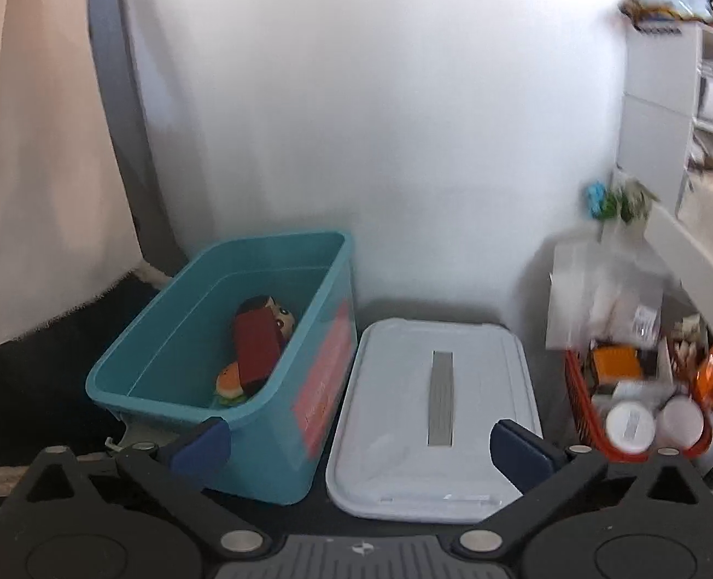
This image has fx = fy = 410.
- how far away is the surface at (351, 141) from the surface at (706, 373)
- 50.2 cm
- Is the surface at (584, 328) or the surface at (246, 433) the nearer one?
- The surface at (246, 433)
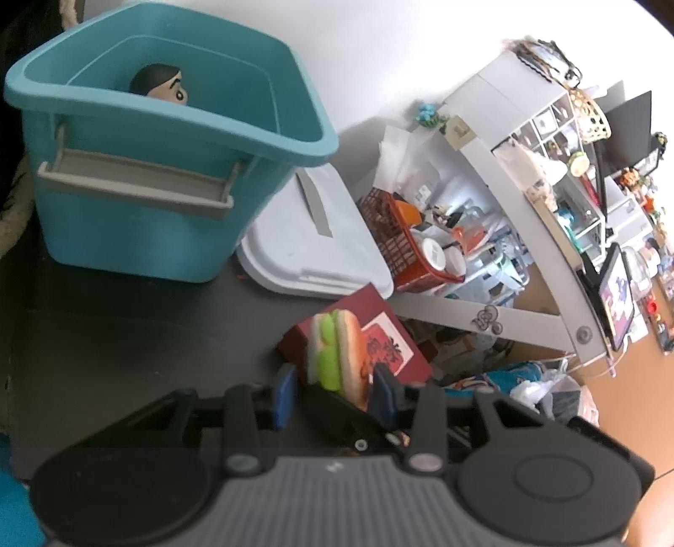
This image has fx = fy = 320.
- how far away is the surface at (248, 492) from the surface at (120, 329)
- 18.7 cm
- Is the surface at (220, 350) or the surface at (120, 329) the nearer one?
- The surface at (120, 329)
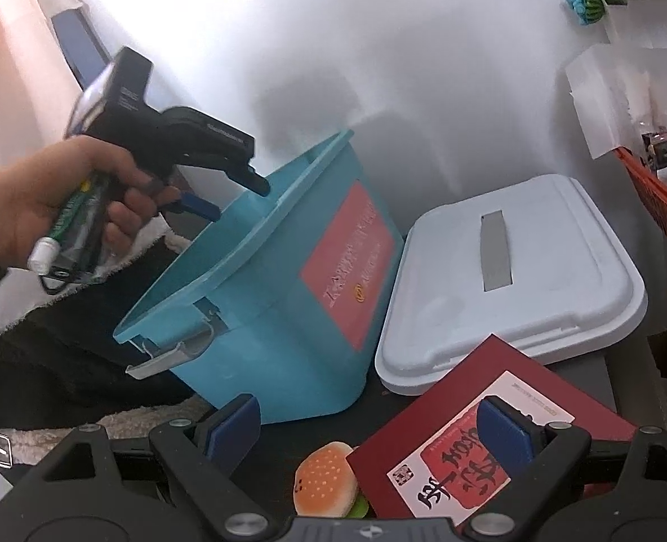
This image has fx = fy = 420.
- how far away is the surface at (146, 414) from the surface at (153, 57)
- 48.7 cm
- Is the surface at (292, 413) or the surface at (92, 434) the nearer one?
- The surface at (92, 434)
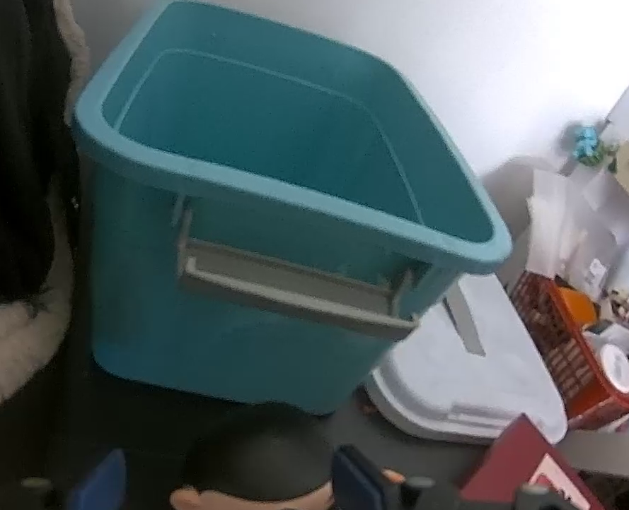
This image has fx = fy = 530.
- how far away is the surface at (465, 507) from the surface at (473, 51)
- 53.9 cm
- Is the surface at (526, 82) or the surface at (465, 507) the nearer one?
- The surface at (465, 507)
